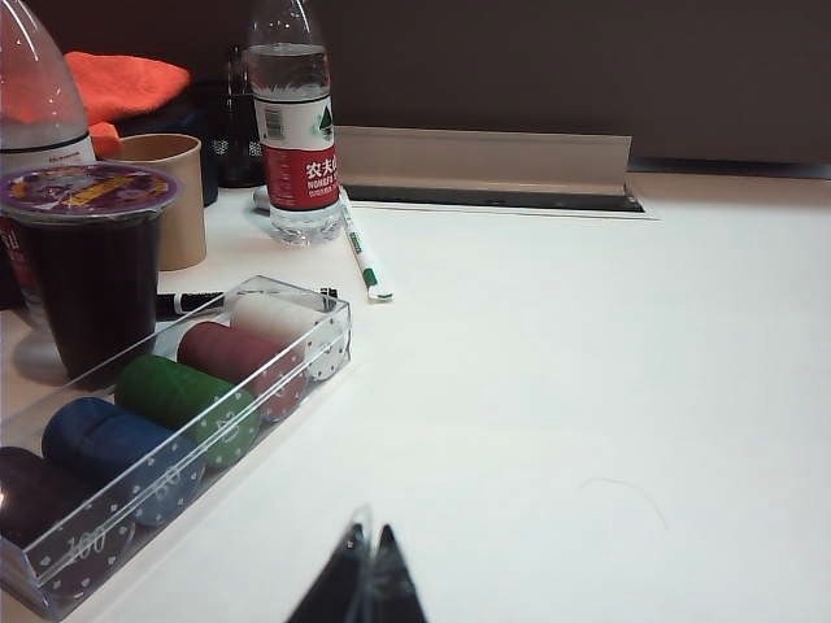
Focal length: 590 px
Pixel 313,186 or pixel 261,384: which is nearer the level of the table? pixel 261,384
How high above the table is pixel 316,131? roughly 10.1 cm
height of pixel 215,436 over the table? roughly 2.5 cm
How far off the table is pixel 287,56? roughly 15.6 cm
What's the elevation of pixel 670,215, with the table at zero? roughly 0.0 cm
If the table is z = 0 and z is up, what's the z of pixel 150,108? roughly 9.9 cm
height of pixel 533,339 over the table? roughly 0.0 cm
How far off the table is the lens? roughly 22.4 cm
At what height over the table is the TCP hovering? roughly 14.2 cm
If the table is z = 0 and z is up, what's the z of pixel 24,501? roughly 3.8 cm
